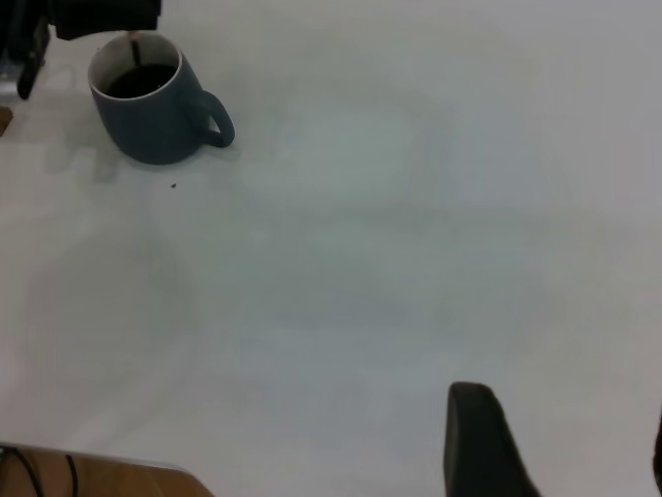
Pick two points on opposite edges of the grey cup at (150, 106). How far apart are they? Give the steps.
Actual span ~ 8.3 cm
Edges: (112, 137), (193, 74)
Span in pixels = sqrt((193 - 112)**2 + (137 - 74)**2) = 103 px
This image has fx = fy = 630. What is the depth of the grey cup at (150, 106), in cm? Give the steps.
Distance from the camera = focal length * actual span / span in pixels = 630 * 8.3 / 103 = 50.8 cm
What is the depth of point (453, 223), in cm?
49.2
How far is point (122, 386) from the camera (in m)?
0.438
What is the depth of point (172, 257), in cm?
48.5
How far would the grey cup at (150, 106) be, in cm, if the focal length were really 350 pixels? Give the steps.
Distance from the camera = focal length * actual span / span in pixels = 350 * 8.3 / 103 = 28.2 cm
